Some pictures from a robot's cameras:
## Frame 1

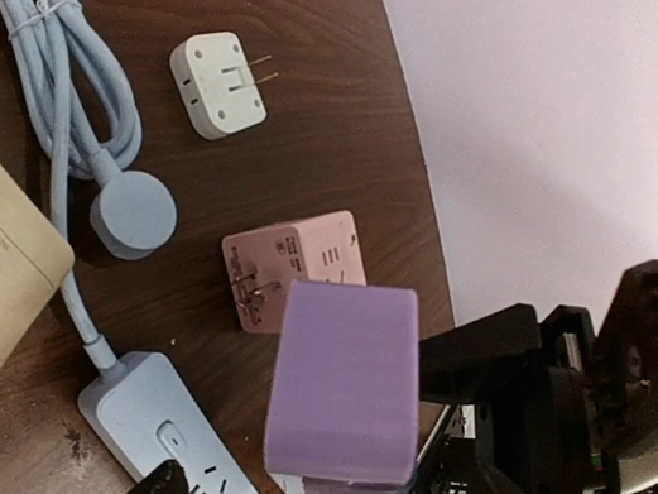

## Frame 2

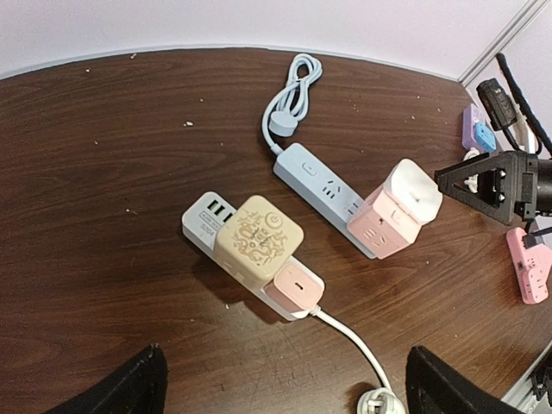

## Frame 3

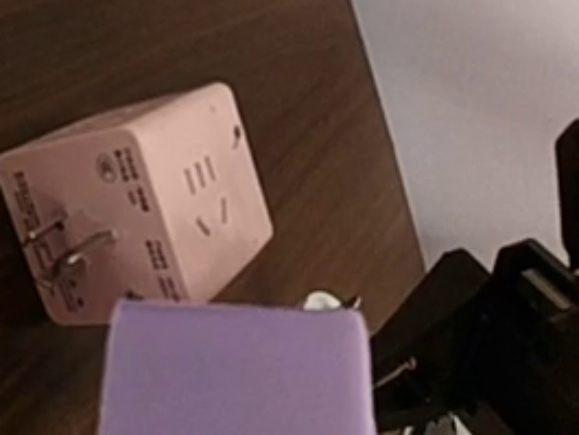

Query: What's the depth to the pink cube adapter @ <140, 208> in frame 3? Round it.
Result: 8 inches
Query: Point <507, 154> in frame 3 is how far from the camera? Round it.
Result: 24 inches
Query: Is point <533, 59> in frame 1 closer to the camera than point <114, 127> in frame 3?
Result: no
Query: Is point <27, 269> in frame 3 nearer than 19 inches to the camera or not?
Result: yes
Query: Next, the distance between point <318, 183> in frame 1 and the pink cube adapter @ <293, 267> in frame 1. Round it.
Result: 5 inches
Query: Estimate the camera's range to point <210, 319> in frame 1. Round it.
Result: 9 inches
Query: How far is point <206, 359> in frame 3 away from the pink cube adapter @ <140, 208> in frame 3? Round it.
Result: 5 inches
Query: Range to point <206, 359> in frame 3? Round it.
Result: 3 inches
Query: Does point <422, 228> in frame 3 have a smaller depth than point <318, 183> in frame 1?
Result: no
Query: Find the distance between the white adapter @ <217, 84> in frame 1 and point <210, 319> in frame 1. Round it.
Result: 5 inches
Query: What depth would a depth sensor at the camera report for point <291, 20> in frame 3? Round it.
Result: 18 inches
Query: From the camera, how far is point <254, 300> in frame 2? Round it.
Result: 12 inches
